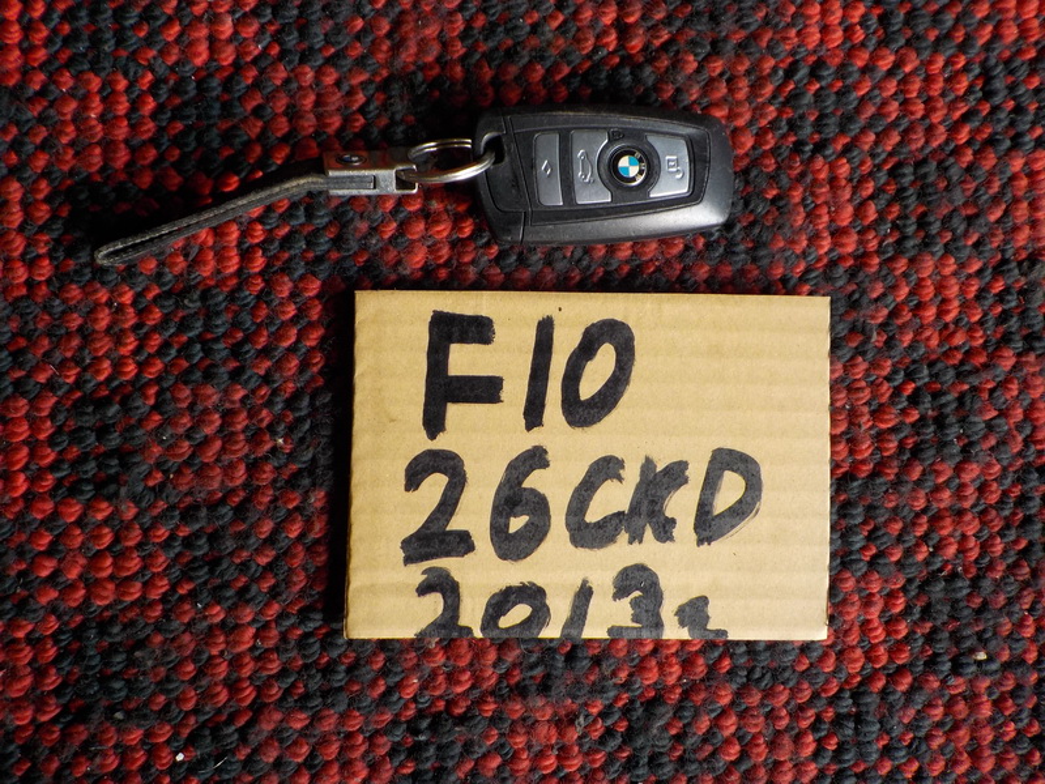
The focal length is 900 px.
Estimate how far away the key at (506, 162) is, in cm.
26.7
